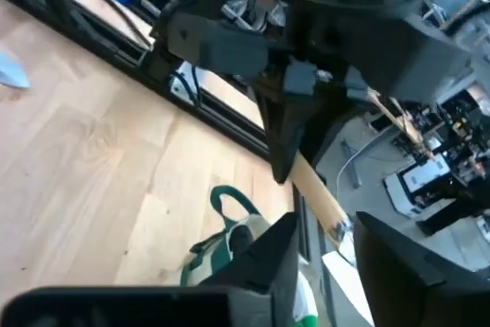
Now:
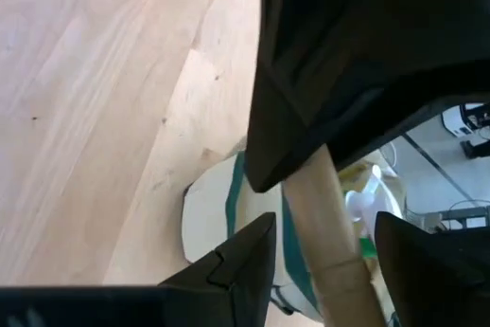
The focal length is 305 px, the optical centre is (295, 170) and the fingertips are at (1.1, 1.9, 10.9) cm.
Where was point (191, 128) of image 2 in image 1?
[149, 254]
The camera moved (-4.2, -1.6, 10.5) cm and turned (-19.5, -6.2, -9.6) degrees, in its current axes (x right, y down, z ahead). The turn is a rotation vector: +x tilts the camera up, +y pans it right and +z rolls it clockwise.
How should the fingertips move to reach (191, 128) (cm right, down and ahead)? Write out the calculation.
Match in image 1: (149, 254)
Lens distortion: small
Corrected for the turn = (149, 254) rotated by (19.5, 6.2, 9.6) degrees = (188, 126)
Shift in x = 188 - 191 = -3 px, too small to triangulate
Depth ~ 30.7 cm
Right of the camera = (x - centre x) * depth / focal length = (191 - 295) * 30.7 / 305 = -10.5 cm
Down from the camera = (y - centre y) * depth / focal length = (128 - 170) * 30.7 / 305 = -4.2 cm
Offset = (right, down, depth) - fingertips = (-10.5, -4.2, 30.7) - (1.1, 1.9, 10.9) = (-11.6, -6.1, 19.8) cm
Between the fingers? no
